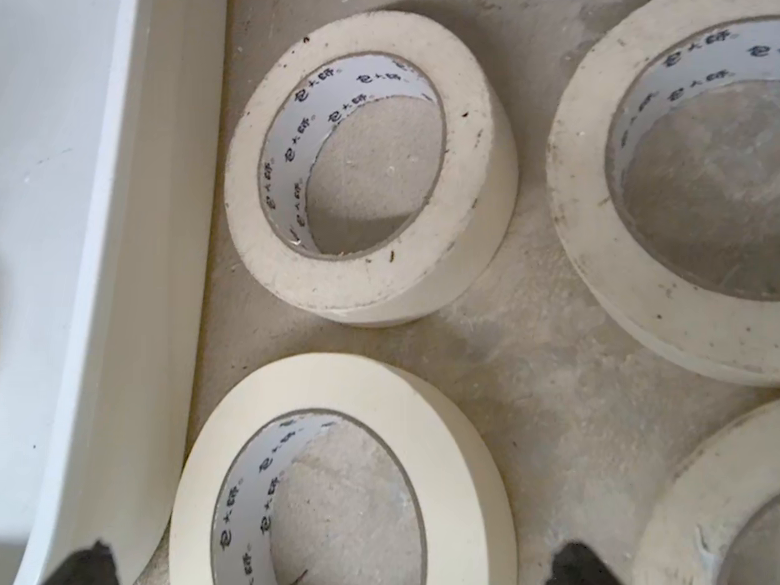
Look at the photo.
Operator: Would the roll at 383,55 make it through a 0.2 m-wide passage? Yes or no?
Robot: Yes.
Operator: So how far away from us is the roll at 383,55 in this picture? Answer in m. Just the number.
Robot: 0.267
